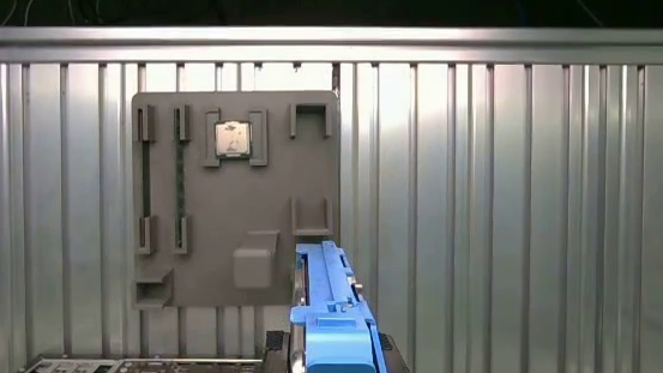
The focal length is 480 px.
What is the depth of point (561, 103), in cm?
48.5
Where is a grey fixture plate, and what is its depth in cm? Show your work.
Pixel: (200, 234)
Opposite edges: (235, 92), (237, 304)
Size in pixels = √((237 - 235)² + (304 - 92)²) = 212 px
Physical size ≈ 21.3 cm
Distance = focal length · physical size / size in pixels = 480 · 21.3 / 212 = 48.2 cm
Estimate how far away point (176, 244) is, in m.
0.458
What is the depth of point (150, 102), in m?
0.467
